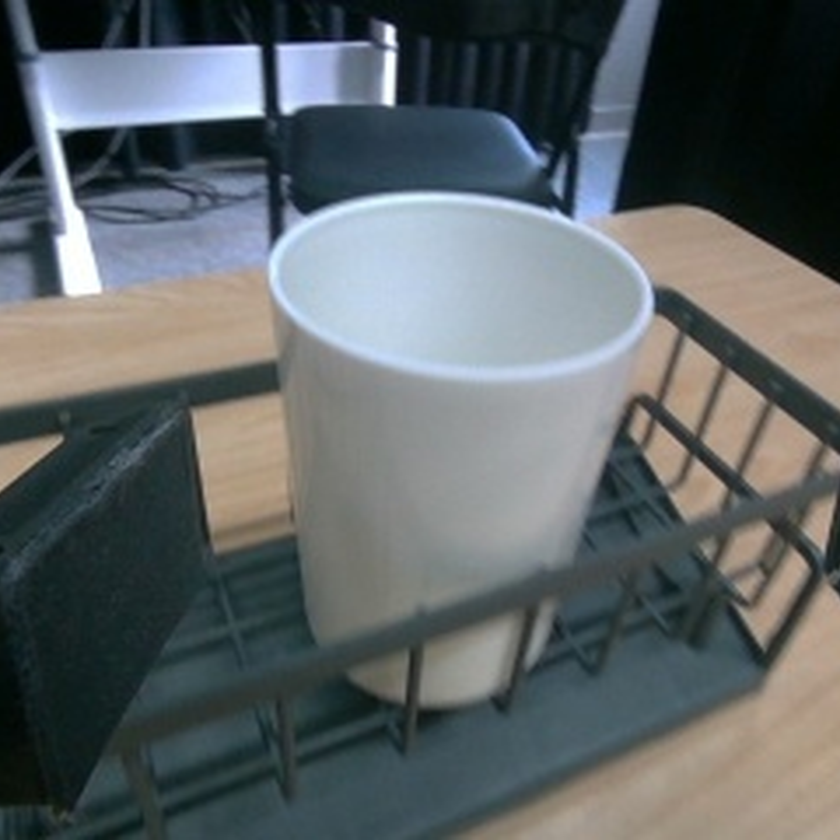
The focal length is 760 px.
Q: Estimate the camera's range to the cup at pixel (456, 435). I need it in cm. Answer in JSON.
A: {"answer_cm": 12.5}
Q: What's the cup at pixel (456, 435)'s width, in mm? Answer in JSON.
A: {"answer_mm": 63}
